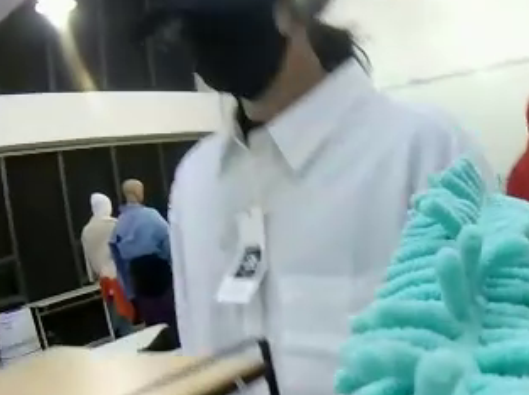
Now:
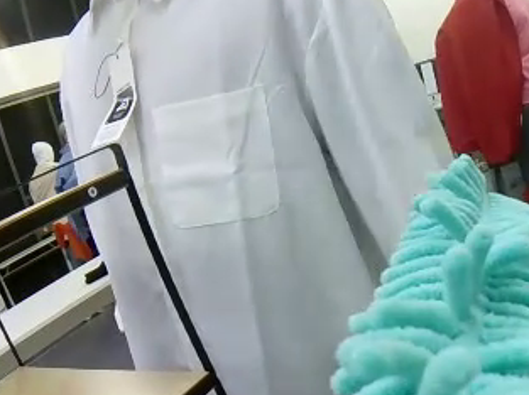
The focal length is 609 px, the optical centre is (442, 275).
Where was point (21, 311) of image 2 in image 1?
[67, 369]
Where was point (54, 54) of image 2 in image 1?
[126, 108]
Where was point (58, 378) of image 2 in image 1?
out of view
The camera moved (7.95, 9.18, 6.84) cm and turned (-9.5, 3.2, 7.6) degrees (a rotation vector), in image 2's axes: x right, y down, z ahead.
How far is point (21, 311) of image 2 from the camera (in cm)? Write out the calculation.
In image 1: (67, 369)
Lens distortion: too large to triangulate
Estimated depth ~ 196.6 cm
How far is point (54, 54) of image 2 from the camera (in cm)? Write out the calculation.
In image 1: (126, 108)
Lens distortion: too large to triangulate
Estimated depth ~ 540.6 cm
